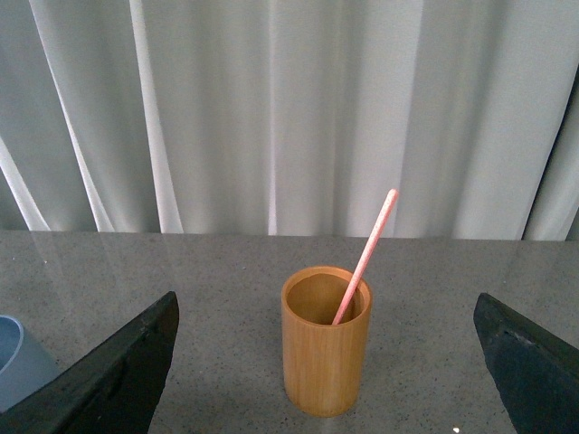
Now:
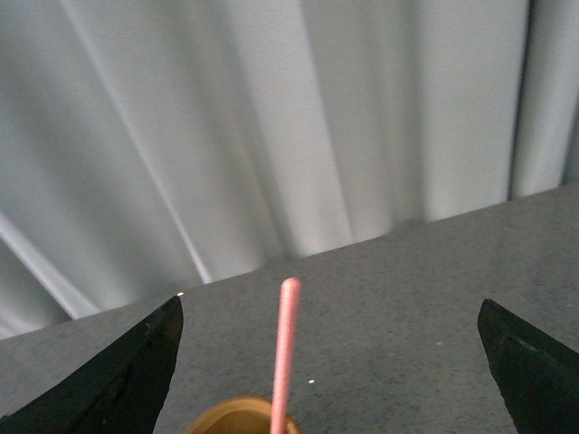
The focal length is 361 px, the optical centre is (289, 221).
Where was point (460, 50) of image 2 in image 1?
[514, 112]
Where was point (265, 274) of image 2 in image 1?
[319, 240]
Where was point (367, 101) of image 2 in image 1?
[437, 130]
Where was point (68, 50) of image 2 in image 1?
[251, 36]
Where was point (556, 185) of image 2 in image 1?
[562, 239]
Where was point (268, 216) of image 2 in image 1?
[334, 197]
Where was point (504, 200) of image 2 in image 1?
[518, 238]
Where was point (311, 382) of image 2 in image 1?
hidden
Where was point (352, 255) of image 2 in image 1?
[390, 244]
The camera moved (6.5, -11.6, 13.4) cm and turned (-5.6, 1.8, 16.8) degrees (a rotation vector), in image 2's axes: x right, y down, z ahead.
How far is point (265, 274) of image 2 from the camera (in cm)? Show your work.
Same point in image 1: (319, 240)
Lens distortion: small
Corrected for the turn = (319, 240) rotated by (5.6, -1.8, -16.8) degrees = (307, 197)
Disparity in y = 197 - 274 = -77 px
Pixels from centre = 197 - 221 = -24 px
Depth = (focal length · move down - pixels from centre · move ahead) / disparity = (361 · (-11.6) - (-24) · 13.4) / (-77) = (-4187.6 - (-321.6)) / (-77) = -3866 / (-77) = 50.2 cm
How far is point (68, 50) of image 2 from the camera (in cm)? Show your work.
Same point in image 1: (251, 36)
Lens distortion: small
Corrected for the turn = (251, 36) rotated by (5.6, -1.8, -16.8) degrees = (177, 10)
Disparity in x = 177 - 68 = 109 px
Pixels from centre = 177 - 289 = -112 px
Depth = (focal length · move right - pixels from centre · move ahead) / disparity = (361 · 6.5 - (-112) · 13.4) / 109 = (2346.5 - (-1500.8)) / 109 = 3847.3 / 109 = 35.3 cm
